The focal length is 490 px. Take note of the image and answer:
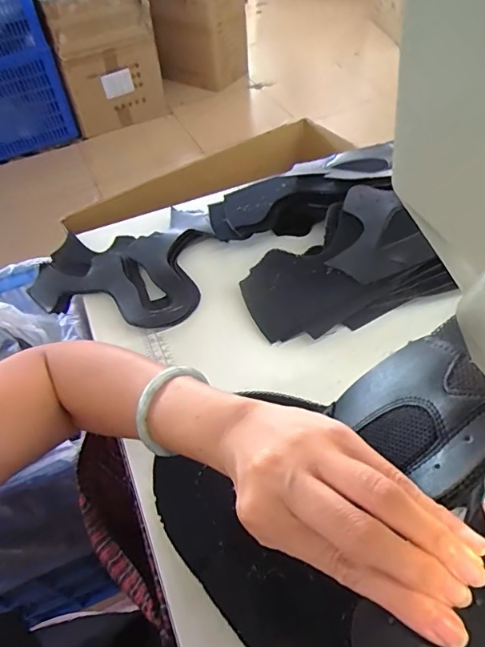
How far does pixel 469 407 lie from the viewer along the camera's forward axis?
22.5 centimetres

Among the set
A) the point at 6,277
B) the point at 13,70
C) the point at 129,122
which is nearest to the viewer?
the point at 6,277

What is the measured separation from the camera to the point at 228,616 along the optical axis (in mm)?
342

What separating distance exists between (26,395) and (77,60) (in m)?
2.404

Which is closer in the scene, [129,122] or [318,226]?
[318,226]

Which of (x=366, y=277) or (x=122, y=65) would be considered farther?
(x=122, y=65)

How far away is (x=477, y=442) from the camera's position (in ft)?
0.704

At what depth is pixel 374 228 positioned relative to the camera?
19.88 inches

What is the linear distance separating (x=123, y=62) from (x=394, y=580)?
270.8cm

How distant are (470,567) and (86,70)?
2.667 metres

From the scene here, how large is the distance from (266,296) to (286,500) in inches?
13.40

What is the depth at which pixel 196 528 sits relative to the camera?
0.379 m

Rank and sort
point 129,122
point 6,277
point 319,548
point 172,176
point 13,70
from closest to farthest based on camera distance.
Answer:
point 319,548
point 6,277
point 172,176
point 13,70
point 129,122

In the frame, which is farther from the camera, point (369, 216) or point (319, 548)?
point (369, 216)

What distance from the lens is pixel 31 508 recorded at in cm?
67.1

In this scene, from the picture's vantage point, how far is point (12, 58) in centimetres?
212.1

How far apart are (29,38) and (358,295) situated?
217.2 cm

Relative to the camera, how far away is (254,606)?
34.1 cm

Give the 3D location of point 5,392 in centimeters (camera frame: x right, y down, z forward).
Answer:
(-17.7, 5.2, 36.2)

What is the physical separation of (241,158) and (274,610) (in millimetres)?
1017

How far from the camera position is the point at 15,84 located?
2228mm

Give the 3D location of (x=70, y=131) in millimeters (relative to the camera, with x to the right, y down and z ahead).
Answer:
(-912, -1019, 2580)

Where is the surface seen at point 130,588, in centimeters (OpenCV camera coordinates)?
(-10.0, 23.5, 43.1)
